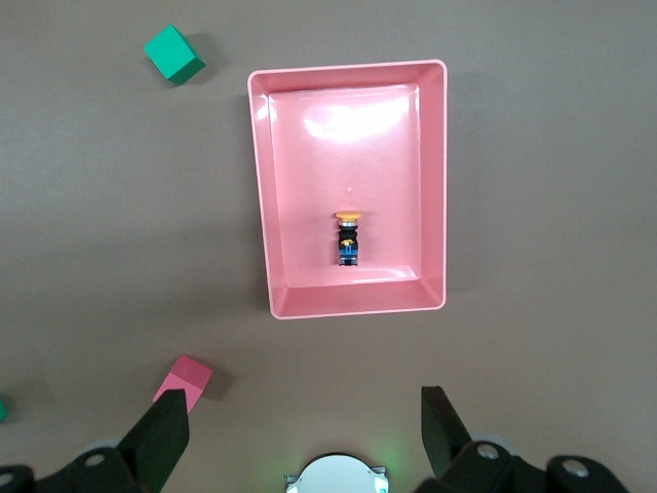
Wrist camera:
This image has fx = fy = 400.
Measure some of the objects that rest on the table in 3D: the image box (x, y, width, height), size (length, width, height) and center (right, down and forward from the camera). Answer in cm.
1. green block: [144, 25, 61, 60], [5.9, 5.2, 4.8], [-20.3, -25.6, 53.8] cm
2. pink plastic tray: [248, 61, 199, 257], [32.6, 24.7, 8.5], [3.2, -7.5, 56.6] cm

